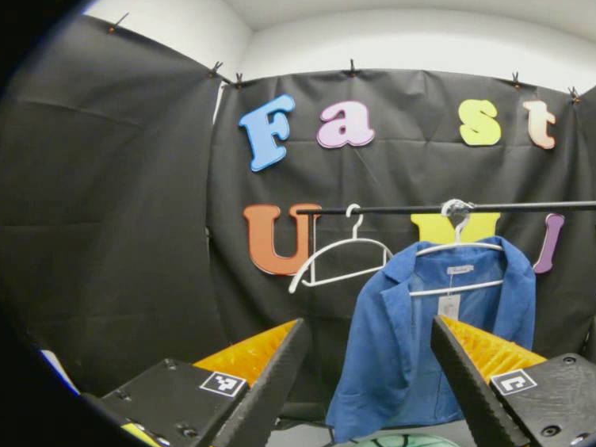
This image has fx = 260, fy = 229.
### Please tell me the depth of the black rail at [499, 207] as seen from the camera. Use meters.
roughly 0.318 meters

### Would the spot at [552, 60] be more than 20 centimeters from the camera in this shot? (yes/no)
yes

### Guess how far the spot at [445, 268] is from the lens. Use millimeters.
roughly 401 millimeters

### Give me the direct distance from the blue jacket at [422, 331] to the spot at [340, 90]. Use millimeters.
roughly 996 millimeters

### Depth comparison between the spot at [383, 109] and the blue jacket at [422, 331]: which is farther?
the spot at [383, 109]

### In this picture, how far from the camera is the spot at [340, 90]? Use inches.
roughly 35.4 inches

